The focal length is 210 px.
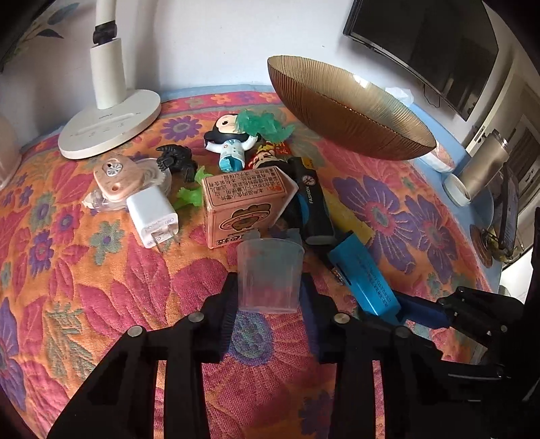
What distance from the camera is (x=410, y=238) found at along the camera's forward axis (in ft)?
0.59

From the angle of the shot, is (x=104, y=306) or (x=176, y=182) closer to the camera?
(x=104, y=306)

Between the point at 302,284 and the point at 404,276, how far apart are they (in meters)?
0.12

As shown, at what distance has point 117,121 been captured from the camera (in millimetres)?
174

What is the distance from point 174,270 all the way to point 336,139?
0.668 feet

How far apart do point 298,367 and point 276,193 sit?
10.2 centimetres

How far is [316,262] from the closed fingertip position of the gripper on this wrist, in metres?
0.04

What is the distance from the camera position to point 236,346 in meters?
0.10

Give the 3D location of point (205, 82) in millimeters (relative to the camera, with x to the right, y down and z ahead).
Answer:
(-114, -265, 305)

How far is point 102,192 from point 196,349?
5.08 inches

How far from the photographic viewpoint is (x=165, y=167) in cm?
13.0

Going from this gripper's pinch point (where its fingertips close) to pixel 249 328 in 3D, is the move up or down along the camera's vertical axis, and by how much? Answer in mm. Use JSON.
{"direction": "down", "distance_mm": 26}

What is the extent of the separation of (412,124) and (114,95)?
468 millimetres

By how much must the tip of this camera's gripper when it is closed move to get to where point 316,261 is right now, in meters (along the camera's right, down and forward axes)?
(0.036, -0.009, 0.015)

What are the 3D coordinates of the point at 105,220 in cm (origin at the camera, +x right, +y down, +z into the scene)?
(-12.7, -0.4, 12.6)

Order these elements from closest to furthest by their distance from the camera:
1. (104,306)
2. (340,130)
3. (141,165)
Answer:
(104,306), (141,165), (340,130)

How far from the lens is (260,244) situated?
10.9cm

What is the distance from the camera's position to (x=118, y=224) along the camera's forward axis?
0.417 feet

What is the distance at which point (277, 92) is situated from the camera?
8.32 inches

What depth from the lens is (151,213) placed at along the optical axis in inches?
4.37

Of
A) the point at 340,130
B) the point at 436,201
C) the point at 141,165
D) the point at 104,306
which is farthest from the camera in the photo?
the point at 436,201

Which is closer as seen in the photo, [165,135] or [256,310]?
[256,310]

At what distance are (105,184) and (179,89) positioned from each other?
281 mm

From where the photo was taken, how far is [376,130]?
0.523 ft

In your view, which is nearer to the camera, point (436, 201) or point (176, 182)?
point (176, 182)

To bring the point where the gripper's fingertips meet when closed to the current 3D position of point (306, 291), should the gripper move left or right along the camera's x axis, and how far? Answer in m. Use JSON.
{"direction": "right", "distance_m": 0.019}

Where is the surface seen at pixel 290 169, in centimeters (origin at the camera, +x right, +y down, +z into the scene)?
(1.8, -4.4, 15.9)
